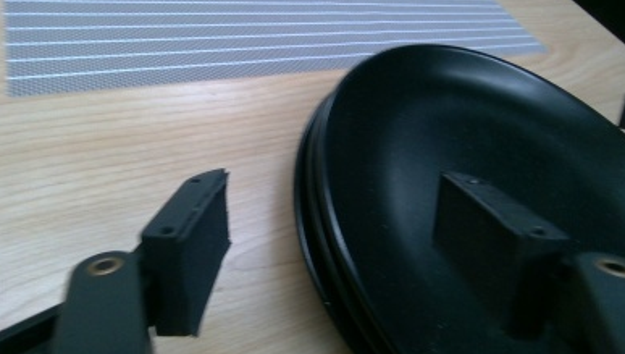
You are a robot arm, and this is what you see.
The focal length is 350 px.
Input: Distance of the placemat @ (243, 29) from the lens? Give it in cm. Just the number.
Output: 24
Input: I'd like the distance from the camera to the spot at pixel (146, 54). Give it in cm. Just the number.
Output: 20
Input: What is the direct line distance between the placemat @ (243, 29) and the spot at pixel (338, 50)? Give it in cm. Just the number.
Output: 7
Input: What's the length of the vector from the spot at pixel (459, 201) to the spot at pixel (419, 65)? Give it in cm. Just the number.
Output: 14
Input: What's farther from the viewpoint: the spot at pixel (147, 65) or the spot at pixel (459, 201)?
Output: spot at pixel (147, 65)
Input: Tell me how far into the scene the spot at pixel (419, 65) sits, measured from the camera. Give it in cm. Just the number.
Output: 20
